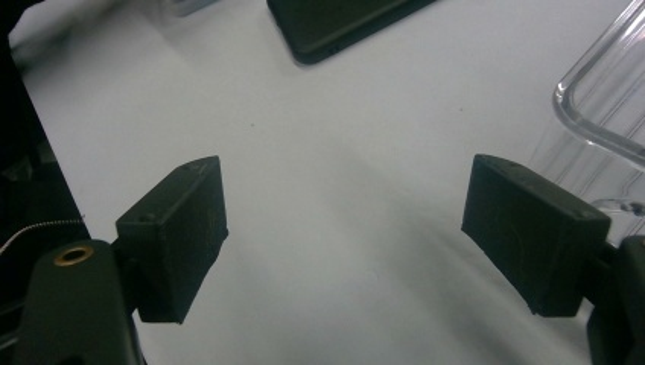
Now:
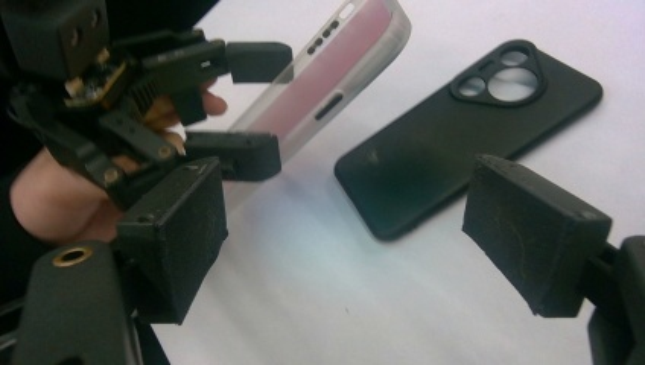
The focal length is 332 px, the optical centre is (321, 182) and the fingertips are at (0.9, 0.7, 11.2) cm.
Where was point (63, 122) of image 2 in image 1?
out of view
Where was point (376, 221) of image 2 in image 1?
[298, 39]
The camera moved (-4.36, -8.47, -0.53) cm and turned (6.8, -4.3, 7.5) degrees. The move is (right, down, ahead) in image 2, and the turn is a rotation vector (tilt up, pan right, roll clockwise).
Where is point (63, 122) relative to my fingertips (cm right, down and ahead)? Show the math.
In image 1: out of view, so can't triangulate
Estimated depth ≈ 15.4 cm
Right of the camera ≈ -12.2 cm
Down from the camera ≈ -2.8 cm
From the fingertips = (right, down, depth) - fingertips = (-12.2, -2.8, 15.4) - (0.9, 0.7, 11.2) = (-13.1, -3.5, 4.2) cm
Is that point where the fingertips would close? no
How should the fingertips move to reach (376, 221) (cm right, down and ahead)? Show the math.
In image 1: (298, 39)
Lens distortion: small
Without the rotation = (298, 39) rotated by (-6.8, 4.3, -7.5) degrees = (308, 86)
Disparity in y = 86 - 221 = -135 px
Pixels from centre = 86 - 182 = -96 px
Depth = (focal length × move down - pixels from centre × move ahead) / disparity = (332 × (-8.47) - (-96) × (-0.53)) / (-135) = (-2812.04 - 50.88) / (-135) = -2862.92 / (-135) = 21.2 cm
Right of the camera = (x - centre x) × depth / focal length = (376 - 321) × 21.2 / 332 = 3.5 cm
Down from the camera = (y - centre y) × depth / focal length = (221 - 182) × 21.2 / 332 = 2.5 cm
From the fingertips = (right, down, depth) - fingertips = (3.5, 2.5, 21.2) - (0.9, 0.7, 11.2) = (2.6, 1.8, 10.0) cm
Is that point where the fingertips would close? no
